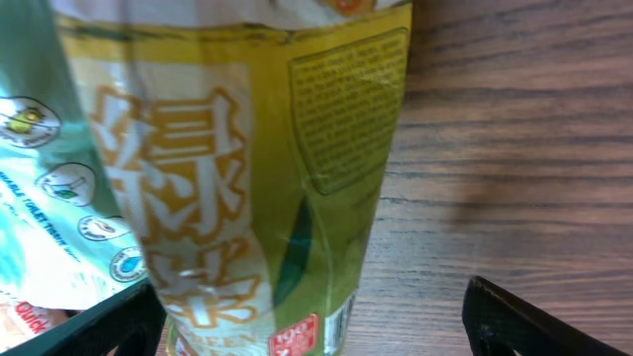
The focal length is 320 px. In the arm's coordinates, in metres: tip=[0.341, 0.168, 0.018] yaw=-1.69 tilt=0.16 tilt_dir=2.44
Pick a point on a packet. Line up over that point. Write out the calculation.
Packet: at (240, 92)
Where the gripper would land: (312, 294)
Offset right in the picture: about -0.009 m
Offset up in the picture: about 0.064 m
Picture right, in the arm's axes = (cos(yaw), sin(yaw)) = (cos(-1.69), sin(-1.69)) = (-0.119, -0.993)
Picture up, in the arm's axes = (-sin(yaw), cos(yaw)) = (0.993, -0.119)
Move = offset right * picture right + offset up * picture up = -0.009 * (-0.119, -0.993) + 0.064 * (0.993, -0.119) = (0.065, 0.001) m
Goal = tip + move = (0.341, 0.168) + (0.065, 0.001) = (0.406, 0.169) m
Distance to move = sqrt(0.065^2 + 0.001^2) = 0.065 m
Lined up already (within 0.02 m)? 0.065 >= 0.02, so no
